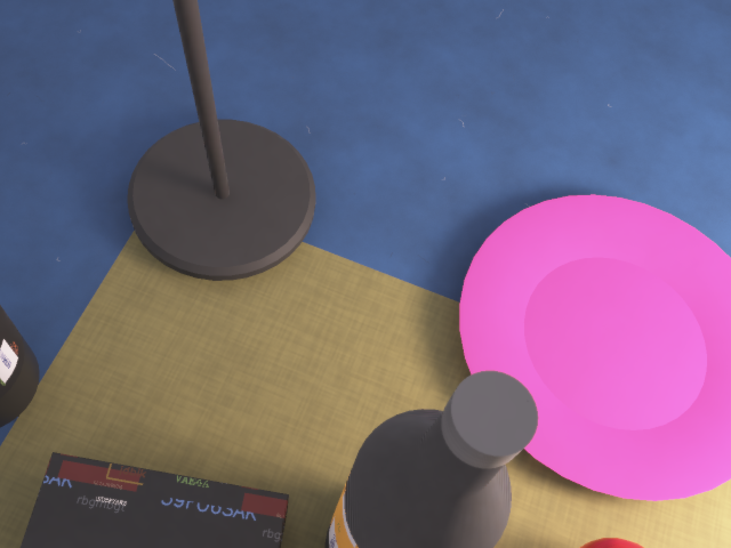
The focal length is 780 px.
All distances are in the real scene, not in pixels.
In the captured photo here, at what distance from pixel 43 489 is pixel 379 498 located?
9.09 inches

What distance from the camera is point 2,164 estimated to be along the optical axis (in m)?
0.64

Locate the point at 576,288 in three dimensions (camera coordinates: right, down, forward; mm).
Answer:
(170, 12, 638)

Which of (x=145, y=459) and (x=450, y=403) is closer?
(x=450, y=403)

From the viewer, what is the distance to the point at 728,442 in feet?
1.91

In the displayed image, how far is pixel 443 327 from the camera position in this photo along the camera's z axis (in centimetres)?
61.3

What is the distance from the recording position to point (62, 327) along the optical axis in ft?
1.90

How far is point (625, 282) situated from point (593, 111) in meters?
0.18

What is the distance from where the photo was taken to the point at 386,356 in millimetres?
596

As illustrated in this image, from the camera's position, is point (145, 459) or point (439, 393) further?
point (439, 393)

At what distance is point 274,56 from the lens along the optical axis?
0.72m

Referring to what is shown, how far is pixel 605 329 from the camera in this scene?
2.046 feet

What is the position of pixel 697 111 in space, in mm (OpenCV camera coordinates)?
(313, -154, 748)

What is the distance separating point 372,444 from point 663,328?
1.170 feet

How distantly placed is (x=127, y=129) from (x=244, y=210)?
0.14m

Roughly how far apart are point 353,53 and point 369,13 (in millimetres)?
55

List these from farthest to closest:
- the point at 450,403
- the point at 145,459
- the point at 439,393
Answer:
the point at 439,393
the point at 145,459
the point at 450,403

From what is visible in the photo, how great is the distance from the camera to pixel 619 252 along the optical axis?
65.6 centimetres

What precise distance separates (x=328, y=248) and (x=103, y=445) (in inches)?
8.94

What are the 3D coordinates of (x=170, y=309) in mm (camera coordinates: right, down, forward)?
(-148, 27, 594)

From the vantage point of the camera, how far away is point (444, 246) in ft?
2.13

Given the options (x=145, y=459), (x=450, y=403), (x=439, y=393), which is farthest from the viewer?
(x=439, y=393)
